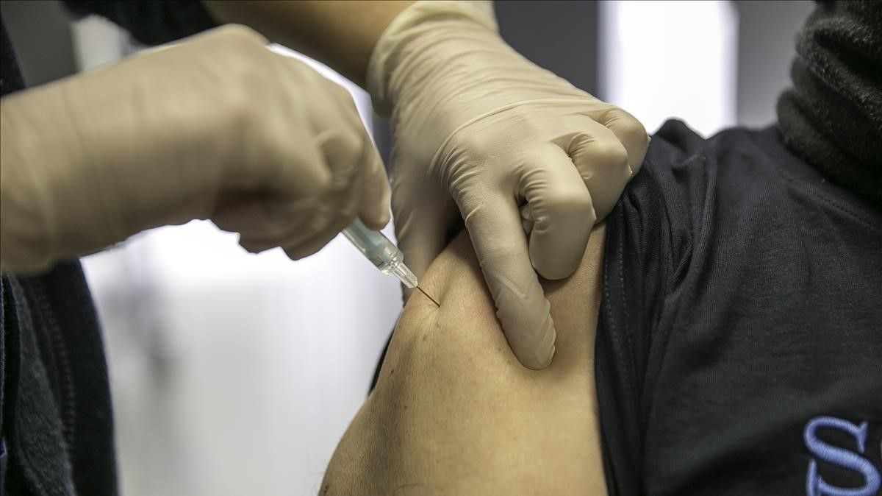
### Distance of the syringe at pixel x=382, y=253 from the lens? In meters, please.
About 0.382 m.

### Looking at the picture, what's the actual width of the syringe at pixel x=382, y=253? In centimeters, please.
Looks like 1.0 cm.

